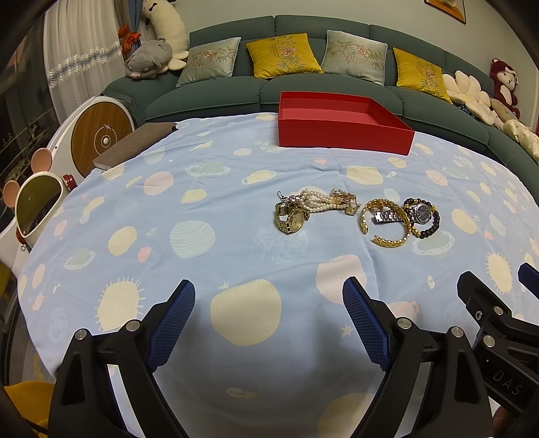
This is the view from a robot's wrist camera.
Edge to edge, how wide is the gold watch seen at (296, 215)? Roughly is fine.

3 cm

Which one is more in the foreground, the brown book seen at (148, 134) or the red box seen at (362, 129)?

The red box

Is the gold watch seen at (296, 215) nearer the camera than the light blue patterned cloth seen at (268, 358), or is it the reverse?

The light blue patterned cloth

